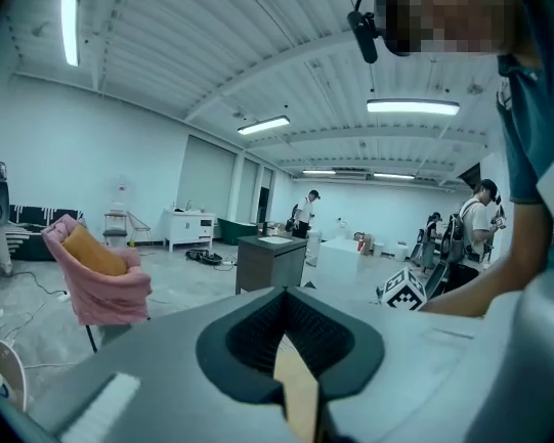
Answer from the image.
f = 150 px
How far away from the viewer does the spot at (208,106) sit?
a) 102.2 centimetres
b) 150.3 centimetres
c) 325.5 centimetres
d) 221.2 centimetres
d) 221.2 centimetres
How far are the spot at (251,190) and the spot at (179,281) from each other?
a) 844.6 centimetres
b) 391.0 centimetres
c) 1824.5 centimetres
b) 391.0 centimetres
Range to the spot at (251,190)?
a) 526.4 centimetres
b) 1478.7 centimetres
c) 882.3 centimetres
a) 526.4 centimetres
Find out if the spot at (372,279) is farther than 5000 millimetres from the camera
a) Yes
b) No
b) No
